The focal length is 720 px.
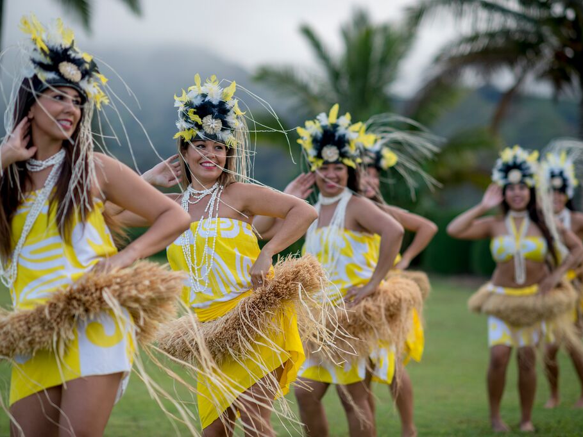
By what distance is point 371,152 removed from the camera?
5.72 m

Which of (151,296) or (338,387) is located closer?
(151,296)

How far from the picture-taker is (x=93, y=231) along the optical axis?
2.43m

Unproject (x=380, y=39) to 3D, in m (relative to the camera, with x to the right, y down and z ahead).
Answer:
(2.47, -5.00, 20.05)

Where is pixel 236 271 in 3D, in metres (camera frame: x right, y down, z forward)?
(-0.24, 0.23, 3.15)

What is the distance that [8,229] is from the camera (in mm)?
2349

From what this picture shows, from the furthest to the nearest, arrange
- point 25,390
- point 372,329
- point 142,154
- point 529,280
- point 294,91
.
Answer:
point 142,154 > point 294,91 > point 529,280 > point 372,329 > point 25,390

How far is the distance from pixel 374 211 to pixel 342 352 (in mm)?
865

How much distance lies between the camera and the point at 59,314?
2.25m

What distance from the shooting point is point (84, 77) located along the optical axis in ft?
8.07

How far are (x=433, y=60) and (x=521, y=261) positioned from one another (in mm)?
11297

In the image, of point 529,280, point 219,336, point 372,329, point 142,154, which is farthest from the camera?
point 142,154

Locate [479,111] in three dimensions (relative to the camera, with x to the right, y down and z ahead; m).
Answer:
(13.15, -7.52, 50.34)

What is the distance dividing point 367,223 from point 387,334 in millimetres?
675

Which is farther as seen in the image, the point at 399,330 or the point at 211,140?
the point at 399,330

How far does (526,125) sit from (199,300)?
1810 inches

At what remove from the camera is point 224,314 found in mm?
3106

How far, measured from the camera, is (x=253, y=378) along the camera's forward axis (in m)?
3.02

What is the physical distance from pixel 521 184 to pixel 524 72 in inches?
415

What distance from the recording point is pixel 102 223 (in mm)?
2470

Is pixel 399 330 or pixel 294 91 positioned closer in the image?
pixel 399 330

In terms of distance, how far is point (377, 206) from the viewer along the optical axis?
4.54m

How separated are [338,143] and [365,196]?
0.54 meters
